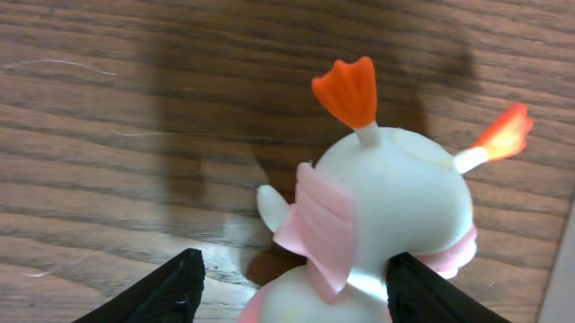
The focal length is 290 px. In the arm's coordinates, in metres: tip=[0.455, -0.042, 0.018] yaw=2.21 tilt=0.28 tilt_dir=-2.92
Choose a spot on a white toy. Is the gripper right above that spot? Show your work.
White toy: pixel (382, 205)
Spot straight below the gripper: (283, 250)
Offset right in the image ≈ 0.028 m
Offset up in the image ≈ 0.021 m
Image right, in the arm's axes = (cos(yaw), sin(yaw)) = (cos(2.21), sin(2.21)) = (-0.597, 0.803)
Image up, in the arm's axes = (-sin(yaw), cos(yaw)) = (-0.803, -0.597)
Move = offset right × image right + offset up × image up = 0.028 × (-0.597, 0.803) + 0.021 × (-0.803, -0.597) = (-0.034, 0.010) m
New position = tip + move = (0.455, -0.042) + (-0.034, 0.010) = (0.421, -0.032) m
Distance to move = √((-0.034)² + 0.010²) = 0.035 m
Lined up (within 0.02 m)? 0.035 ≥ 0.02, so no
